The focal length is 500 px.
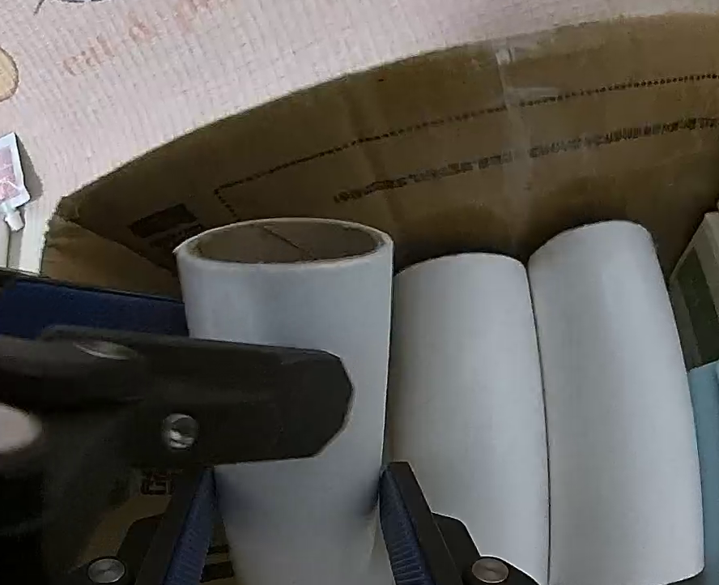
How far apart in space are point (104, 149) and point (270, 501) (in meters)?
0.418

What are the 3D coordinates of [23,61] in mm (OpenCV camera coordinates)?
(-294, -222, 342)

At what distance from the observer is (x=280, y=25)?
14.70 inches

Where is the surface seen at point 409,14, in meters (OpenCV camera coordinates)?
(0.049, -0.234, 0.373)

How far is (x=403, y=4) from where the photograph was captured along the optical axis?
370mm

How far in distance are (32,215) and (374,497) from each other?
475 millimetres

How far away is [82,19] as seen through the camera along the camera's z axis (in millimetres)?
331

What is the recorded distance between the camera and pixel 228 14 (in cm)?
35.8

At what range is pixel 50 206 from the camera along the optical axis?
42.6cm

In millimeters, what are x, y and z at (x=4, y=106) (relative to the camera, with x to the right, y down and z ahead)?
(-333, -192, 367)

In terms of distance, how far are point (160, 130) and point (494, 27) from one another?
30.2cm

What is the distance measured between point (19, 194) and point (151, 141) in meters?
0.153

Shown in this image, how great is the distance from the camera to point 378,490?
0.116 meters

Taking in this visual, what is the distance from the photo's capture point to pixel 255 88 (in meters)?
0.398

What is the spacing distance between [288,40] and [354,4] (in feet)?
0.211

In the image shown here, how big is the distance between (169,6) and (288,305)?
37.9 cm

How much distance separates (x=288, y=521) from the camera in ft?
0.347

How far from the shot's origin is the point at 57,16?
321 mm
